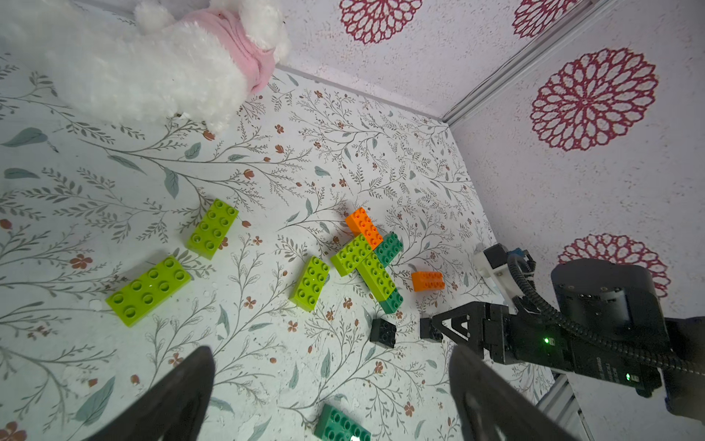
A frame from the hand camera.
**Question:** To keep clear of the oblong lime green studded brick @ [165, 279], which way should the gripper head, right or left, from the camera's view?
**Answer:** right

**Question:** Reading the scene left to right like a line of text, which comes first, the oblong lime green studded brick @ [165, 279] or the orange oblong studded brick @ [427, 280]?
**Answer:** the oblong lime green studded brick

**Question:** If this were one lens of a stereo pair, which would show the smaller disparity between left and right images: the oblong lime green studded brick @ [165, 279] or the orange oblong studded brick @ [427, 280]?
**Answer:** the orange oblong studded brick

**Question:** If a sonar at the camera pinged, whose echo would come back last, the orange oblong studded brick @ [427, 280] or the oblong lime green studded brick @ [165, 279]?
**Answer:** the orange oblong studded brick

